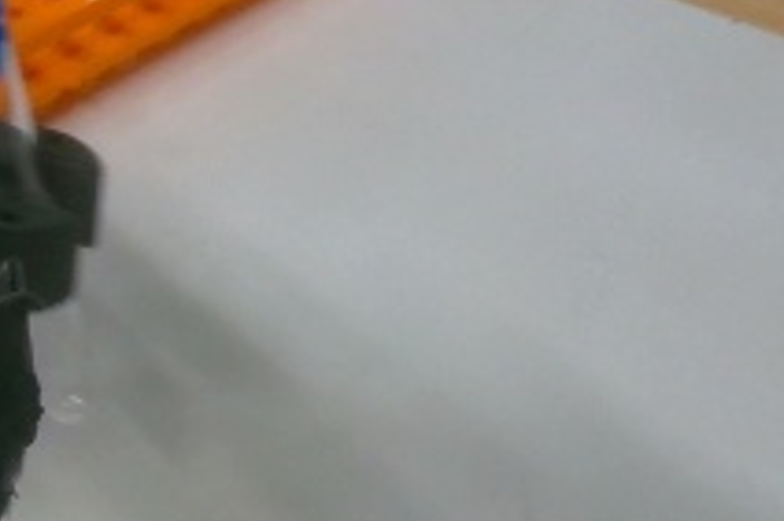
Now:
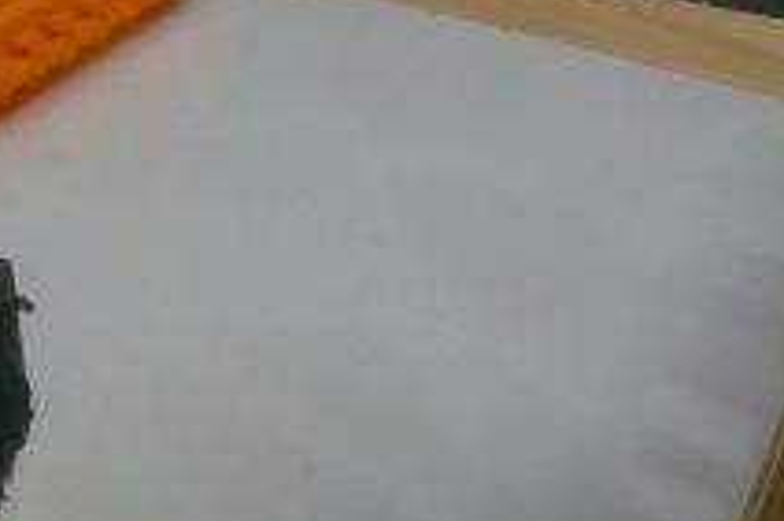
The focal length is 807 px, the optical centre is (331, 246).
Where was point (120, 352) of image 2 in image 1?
[301, 346]
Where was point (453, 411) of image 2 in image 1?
[693, 476]
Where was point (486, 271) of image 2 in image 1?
[725, 310]
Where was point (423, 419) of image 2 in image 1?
[657, 480]
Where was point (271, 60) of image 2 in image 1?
[461, 25]
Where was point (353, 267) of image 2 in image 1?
[566, 283]
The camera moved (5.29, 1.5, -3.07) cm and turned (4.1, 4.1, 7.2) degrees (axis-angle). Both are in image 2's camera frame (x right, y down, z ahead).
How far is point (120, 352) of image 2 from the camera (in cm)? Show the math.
Same point in image 1: (301, 346)
Lens distortion: small
Without the rotation = (301, 346) rotated by (-4.1, -4.1, -7.2) degrees = (259, 412)
Disparity in x = 259 − 120 = 139 px
Pixels from centre = 259 − 331 = -72 px
Depth = (focal length × move right − pixels from centre × move ahead) / disparity = (807 × 5.29 − (-72) × (-3.07)) / 139 = (4269.03 − 221.04) / 139 = 4047.99 / 139 = 29.1 cm
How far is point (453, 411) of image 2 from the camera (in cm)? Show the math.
Same point in image 1: (693, 476)
Lens distortion: small
Without the rotation = (693, 476) rotated by (-4.1, -4.1, -7.2) degrees = (661, 488)
Disparity in x = 661 − 453 = 208 px
Pixels from centre = 661 − 331 = 330 px
Depth = (focal length × move right − pixels from centre × move ahead) / disparity = (807 × 5.29 − 330 × (-3.07)) / 208 = (4269.03 − (-1013.1)) / 208 = 5282.13 / 208 = 25.4 cm
